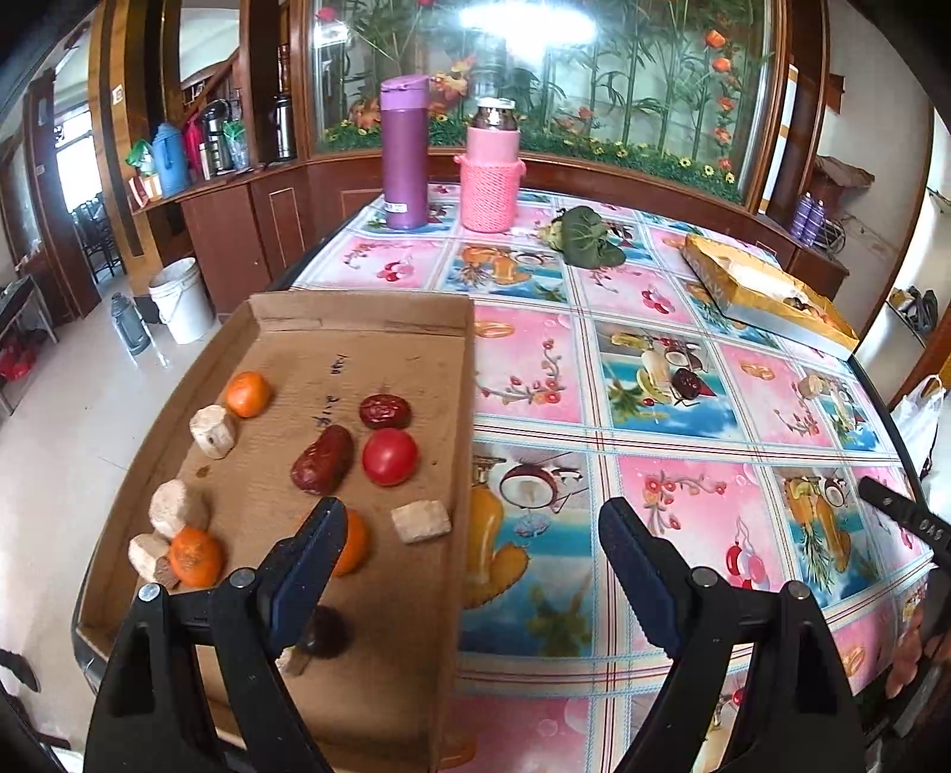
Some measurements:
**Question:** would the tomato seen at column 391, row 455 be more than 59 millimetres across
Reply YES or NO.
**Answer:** NO

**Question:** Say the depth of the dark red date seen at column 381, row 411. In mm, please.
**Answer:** 216 millimetres

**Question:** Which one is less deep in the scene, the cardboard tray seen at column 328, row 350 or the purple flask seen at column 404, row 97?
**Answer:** the cardboard tray

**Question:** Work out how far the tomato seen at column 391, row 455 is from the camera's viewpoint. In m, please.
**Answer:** 0.187 metres

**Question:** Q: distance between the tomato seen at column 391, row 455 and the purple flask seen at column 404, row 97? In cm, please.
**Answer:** 42.1 centimetres

